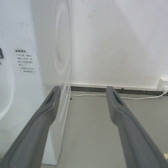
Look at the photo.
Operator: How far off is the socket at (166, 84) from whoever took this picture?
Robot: 83.1cm
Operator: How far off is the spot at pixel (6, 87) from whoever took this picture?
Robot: 27.4cm
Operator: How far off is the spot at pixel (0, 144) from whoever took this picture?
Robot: 38.6cm
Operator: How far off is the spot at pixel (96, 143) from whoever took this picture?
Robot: 57.3cm
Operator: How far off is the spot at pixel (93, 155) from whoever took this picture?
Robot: 52.7cm
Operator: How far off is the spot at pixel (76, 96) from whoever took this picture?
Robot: 86.1cm
